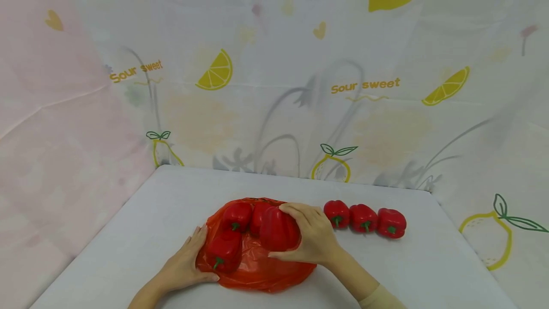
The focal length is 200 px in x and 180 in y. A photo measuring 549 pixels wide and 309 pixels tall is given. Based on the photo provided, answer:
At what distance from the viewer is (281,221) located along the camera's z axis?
1.214ft

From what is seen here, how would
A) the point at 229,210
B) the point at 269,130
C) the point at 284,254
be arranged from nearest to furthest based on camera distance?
the point at 284,254
the point at 229,210
the point at 269,130

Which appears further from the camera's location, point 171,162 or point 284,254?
point 171,162

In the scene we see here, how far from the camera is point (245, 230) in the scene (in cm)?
52.0

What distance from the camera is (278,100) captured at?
1.800 feet

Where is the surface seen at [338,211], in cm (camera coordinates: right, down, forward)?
(15.7, 16.9, 54.0)

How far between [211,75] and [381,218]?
60.3cm

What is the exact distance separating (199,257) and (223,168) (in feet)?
1.100

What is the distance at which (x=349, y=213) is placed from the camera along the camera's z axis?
0.534m

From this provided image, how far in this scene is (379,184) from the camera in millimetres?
702

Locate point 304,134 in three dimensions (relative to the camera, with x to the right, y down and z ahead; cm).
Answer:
(7.5, -6.7, 61.7)

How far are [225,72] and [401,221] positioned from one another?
24.31 inches

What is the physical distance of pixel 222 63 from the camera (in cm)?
49.2

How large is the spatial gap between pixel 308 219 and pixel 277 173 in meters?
0.367

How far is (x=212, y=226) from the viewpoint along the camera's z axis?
511 millimetres

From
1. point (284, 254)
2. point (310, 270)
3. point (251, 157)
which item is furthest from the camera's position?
point (251, 157)

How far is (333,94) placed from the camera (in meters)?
0.535

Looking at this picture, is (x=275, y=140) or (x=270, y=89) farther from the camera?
(x=275, y=140)

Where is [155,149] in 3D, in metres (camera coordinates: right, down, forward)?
(-0.426, -0.018, 0.695)

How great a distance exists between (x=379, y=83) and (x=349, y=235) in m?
0.442

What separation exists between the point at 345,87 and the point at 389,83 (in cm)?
10.2

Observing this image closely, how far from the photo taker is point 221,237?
46.4 cm

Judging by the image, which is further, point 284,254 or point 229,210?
point 229,210
